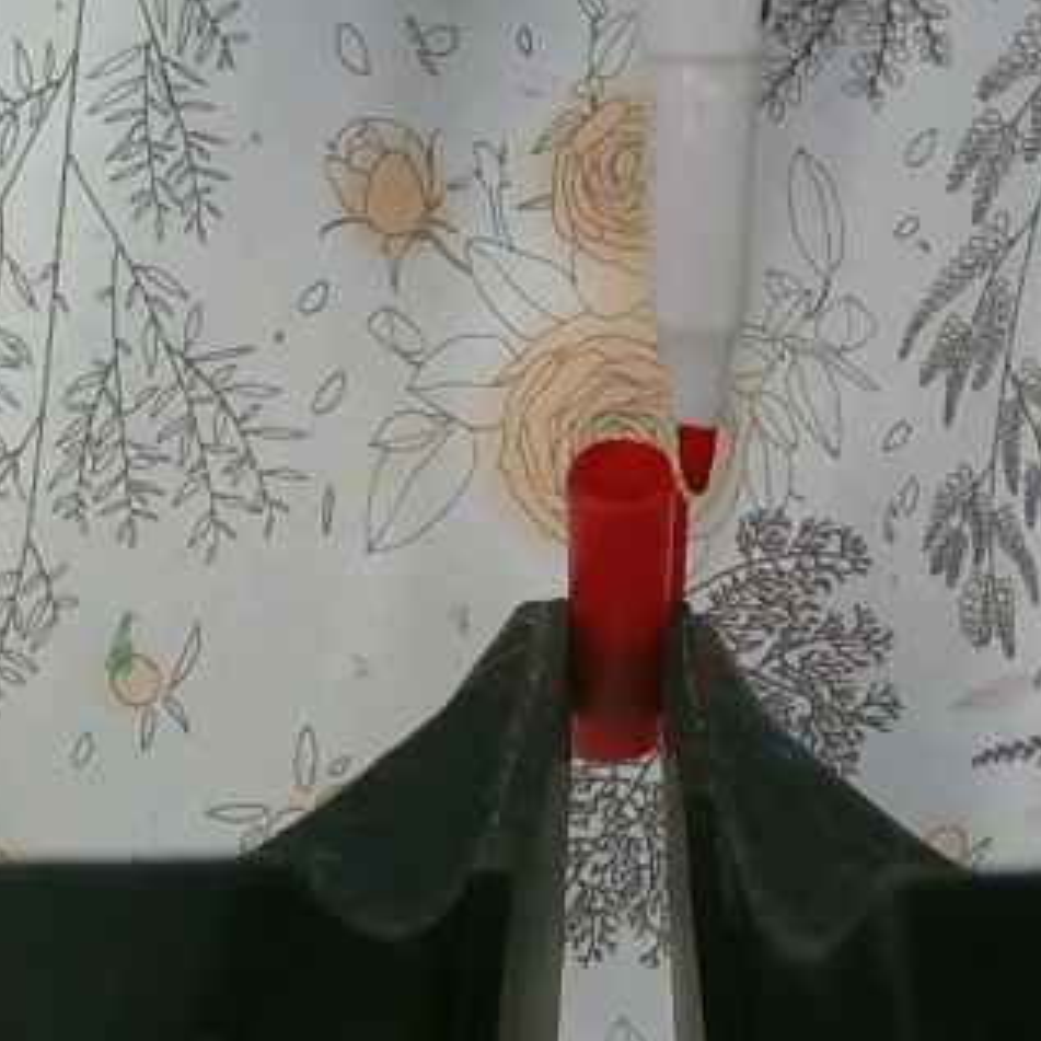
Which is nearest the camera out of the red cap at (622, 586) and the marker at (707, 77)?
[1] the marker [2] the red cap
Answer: 1
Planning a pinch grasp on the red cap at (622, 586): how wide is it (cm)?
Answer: 1.1cm
